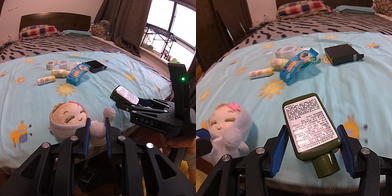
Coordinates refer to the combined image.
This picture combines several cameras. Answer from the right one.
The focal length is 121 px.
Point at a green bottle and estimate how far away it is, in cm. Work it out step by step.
Location: (312, 124)
Endpoints: (291, 143), (335, 128)
Size in the image = sqrt((335 - 291)**2 + (143 - 128)**2) = 46 px
Real size ~ 3.8 cm
Distance from the camera = focal length * real size / size in the image = 121 * 3.8 / 46 = 10.0 cm
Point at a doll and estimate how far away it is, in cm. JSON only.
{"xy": [227, 124], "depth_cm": 12.4}
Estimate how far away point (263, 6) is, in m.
1.43
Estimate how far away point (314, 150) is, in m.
0.09
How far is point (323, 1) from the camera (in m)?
1.33
